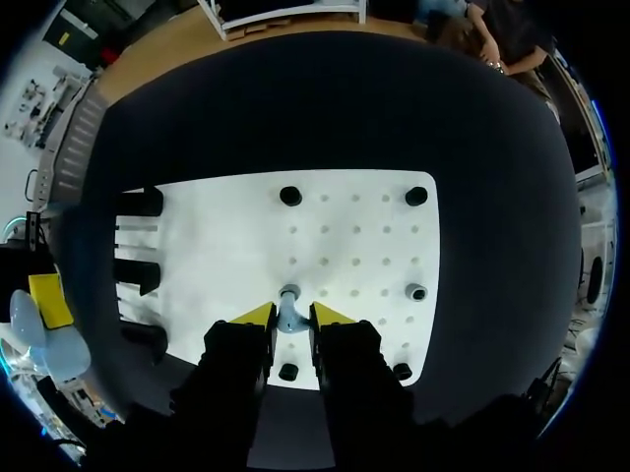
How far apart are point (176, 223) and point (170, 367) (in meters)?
0.15

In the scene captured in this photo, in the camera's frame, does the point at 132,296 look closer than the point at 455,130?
No

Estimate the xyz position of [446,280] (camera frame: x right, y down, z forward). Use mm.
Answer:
(103, 36, 120)

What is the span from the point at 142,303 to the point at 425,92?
0.33 m

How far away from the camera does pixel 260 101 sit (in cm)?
15.3

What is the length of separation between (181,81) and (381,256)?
0.945ft

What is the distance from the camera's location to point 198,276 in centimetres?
14.2

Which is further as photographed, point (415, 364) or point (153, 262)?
point (153, 262)

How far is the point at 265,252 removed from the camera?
0.14 metres

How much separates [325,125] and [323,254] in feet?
0.31

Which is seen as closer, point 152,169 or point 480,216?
point 480,216

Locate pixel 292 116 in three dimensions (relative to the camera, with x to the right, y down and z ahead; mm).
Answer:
(-7, -89, 147)

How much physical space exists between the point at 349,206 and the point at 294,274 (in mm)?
57

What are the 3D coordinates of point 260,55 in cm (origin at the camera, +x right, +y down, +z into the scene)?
(-4.4, -18.6, 16.1)

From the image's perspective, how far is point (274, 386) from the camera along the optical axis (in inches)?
5.18

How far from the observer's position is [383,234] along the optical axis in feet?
0.41

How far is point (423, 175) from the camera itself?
0.12m

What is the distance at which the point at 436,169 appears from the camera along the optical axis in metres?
0.13

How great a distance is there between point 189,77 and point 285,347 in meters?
0.30

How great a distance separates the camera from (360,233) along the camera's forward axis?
12.8 centimetres

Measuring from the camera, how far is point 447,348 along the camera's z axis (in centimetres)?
11.3
